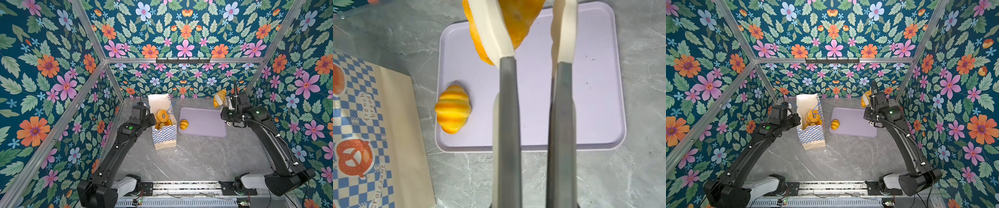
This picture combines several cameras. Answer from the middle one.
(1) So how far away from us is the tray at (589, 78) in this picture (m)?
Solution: 0.358 m
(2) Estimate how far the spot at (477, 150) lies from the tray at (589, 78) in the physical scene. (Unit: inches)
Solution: 10.3 in
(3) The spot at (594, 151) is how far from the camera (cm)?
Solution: 34.2 cm
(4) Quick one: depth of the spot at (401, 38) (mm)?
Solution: 546 mm
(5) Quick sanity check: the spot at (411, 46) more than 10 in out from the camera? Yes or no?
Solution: yes
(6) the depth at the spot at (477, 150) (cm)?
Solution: 42.2 cm
